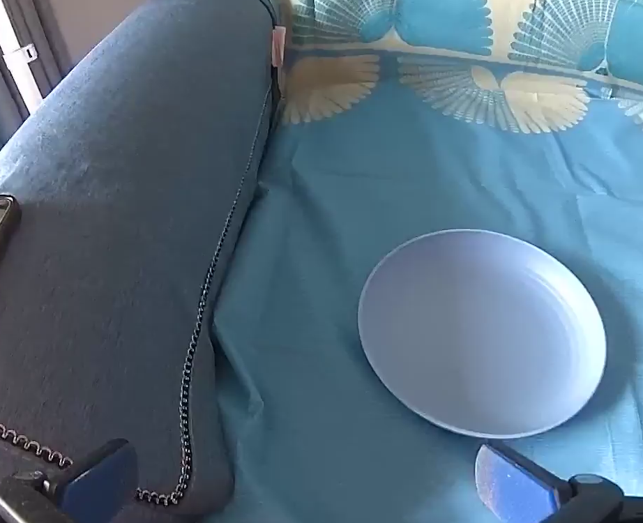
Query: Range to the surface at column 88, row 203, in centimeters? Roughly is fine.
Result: Somewhere near 30 centimeters.
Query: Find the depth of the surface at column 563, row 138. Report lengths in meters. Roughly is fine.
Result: Roughly 0.59 meters from the viewpoint.
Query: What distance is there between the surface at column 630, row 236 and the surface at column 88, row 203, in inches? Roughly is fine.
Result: Around 20 inches, point to point.
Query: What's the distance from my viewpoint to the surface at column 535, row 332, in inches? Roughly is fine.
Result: That's 15 inches.
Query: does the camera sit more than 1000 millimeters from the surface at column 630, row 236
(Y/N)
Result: N.
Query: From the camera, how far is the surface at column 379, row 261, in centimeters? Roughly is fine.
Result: Somewhere near 46 centimeters.
